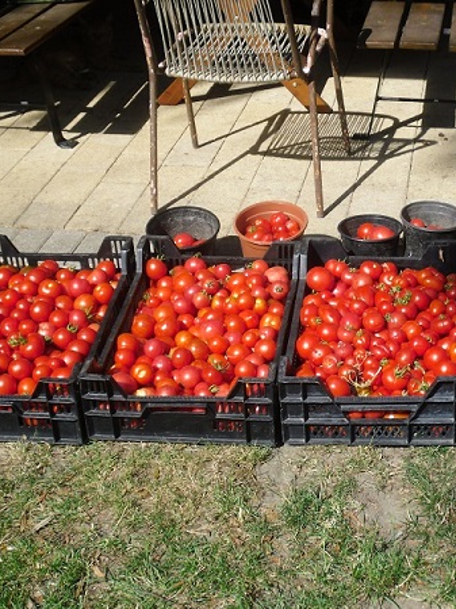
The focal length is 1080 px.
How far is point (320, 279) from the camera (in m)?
2.55
